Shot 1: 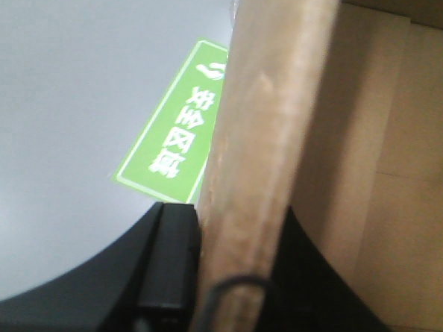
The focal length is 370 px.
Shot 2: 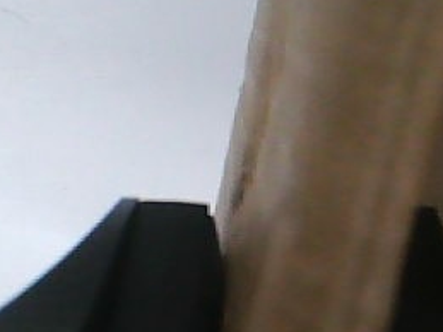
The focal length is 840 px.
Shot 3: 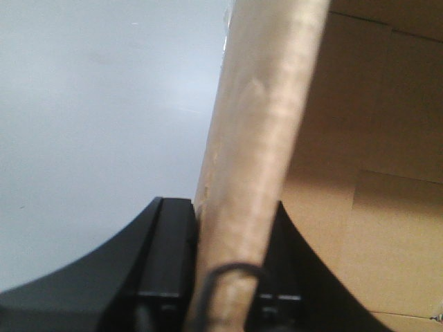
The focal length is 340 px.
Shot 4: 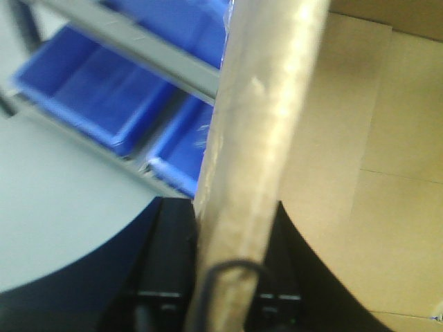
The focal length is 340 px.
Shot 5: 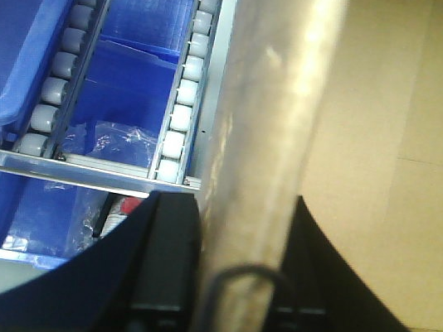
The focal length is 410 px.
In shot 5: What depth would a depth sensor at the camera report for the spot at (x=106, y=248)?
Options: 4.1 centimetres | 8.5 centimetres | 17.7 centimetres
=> 8.5 centimetres
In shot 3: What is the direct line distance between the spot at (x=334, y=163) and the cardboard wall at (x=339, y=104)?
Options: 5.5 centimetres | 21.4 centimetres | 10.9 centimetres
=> 5.5 centimetres
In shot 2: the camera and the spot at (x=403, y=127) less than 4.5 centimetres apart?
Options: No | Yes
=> No
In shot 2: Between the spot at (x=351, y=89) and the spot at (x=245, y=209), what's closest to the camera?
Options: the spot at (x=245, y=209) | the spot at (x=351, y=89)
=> the spot at (x=351, y=89)
